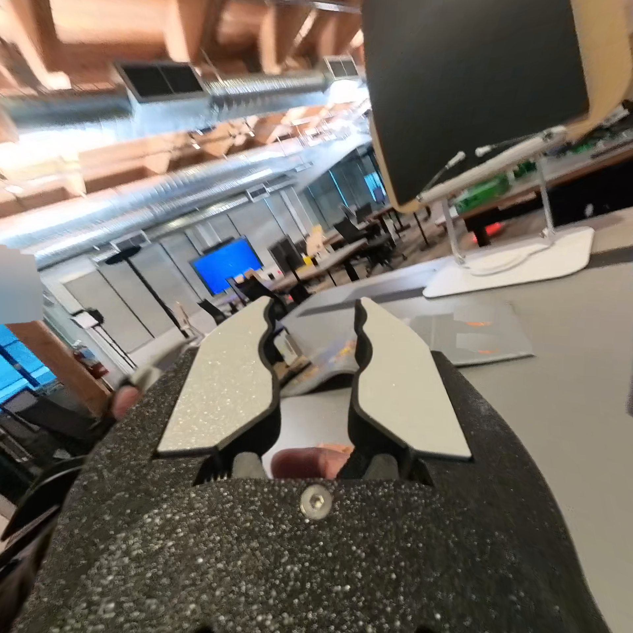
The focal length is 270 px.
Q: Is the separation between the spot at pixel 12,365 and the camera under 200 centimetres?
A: No.
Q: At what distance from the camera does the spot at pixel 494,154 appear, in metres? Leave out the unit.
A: 0.418
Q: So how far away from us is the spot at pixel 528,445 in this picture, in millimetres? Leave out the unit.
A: 197
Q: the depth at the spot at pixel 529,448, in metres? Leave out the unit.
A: 0.195
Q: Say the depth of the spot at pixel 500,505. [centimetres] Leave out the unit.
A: 5.4
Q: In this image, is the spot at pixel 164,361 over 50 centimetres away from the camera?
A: No.
